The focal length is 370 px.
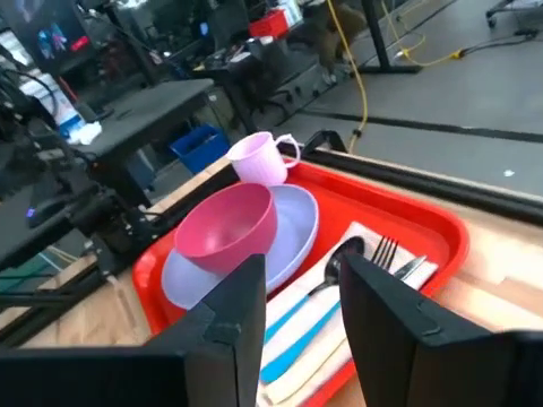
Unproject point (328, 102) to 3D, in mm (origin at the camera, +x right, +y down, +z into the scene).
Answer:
(501, -889, 3239)

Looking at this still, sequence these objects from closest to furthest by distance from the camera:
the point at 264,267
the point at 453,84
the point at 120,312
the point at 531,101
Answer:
1. the point at 264,267
2. the point at 120,312
3. the point at 531,101
4. the point at 453,84

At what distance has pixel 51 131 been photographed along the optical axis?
1.588 feet

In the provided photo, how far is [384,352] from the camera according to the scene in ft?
0.24

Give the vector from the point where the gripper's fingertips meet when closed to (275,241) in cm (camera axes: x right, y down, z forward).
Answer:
(-0.4, 3.6, 42.5)

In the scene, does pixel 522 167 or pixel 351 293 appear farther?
pixel 522 167

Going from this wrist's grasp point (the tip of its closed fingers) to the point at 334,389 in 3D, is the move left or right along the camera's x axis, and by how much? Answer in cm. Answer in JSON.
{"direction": "right", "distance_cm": 4.5}

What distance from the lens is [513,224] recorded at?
0.40 meters

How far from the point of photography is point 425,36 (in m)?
3.43

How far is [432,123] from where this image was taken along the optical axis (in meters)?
2.27

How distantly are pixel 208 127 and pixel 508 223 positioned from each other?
3.17 m

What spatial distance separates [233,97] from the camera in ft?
8.73

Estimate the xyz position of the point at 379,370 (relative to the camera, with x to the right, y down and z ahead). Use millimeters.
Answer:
(22, 34, 75)

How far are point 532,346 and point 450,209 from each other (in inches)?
17.89

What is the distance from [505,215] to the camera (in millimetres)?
406

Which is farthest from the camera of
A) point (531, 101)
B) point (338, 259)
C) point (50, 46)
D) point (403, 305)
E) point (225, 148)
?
point (225, 148)

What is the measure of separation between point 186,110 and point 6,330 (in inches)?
25.95

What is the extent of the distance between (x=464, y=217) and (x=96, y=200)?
0.57 m

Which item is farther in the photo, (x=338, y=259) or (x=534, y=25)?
(x=534, y=25)

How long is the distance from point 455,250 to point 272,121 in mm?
3187

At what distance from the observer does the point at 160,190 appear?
10.730ft

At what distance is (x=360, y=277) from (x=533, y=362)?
49 millimetres

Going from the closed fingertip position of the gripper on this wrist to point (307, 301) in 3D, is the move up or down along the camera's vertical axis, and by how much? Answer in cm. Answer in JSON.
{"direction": "down", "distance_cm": 9.3}

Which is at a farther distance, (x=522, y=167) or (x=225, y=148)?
(x=225, y=148)

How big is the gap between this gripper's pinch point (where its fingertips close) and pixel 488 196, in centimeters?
39.6

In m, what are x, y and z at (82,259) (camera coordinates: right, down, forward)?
(-0.416, 0.123, 0.798)

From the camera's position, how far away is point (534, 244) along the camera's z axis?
36.6cm
